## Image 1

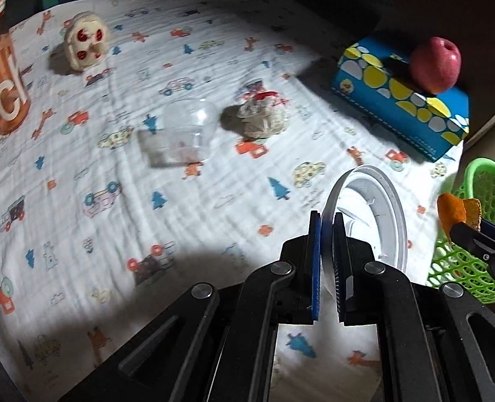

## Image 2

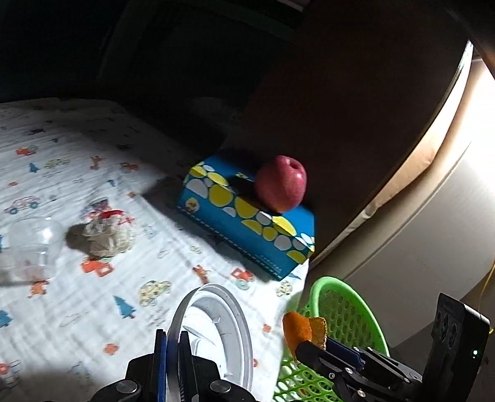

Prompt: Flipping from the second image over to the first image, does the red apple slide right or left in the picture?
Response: Right

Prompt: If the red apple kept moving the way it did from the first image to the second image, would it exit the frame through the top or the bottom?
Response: The bottom

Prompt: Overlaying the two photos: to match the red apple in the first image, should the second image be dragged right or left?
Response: Right

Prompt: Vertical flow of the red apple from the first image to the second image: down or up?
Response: Down

